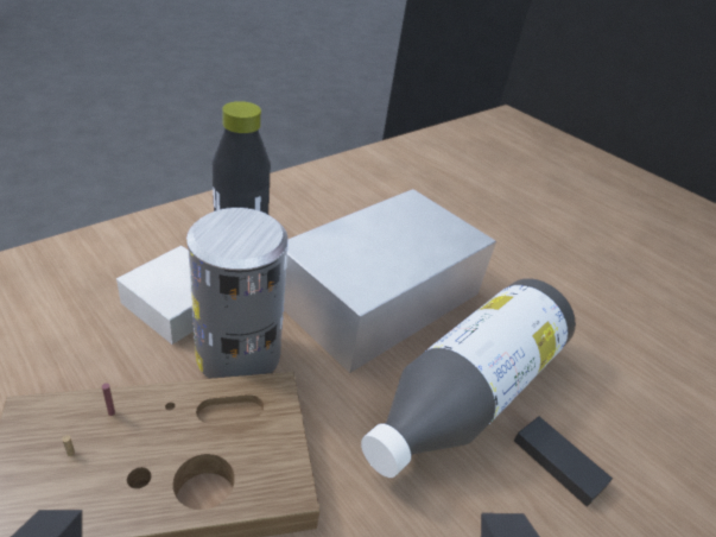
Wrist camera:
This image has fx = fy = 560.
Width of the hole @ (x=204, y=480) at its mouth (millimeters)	36
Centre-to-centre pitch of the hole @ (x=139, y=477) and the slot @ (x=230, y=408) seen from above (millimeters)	71
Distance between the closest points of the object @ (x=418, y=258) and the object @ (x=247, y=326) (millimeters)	28
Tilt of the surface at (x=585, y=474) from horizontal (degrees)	0
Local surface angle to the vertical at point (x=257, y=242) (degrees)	90
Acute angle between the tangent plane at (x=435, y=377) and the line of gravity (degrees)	62
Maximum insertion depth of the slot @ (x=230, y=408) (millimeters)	8
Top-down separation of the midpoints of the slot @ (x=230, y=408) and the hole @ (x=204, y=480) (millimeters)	54
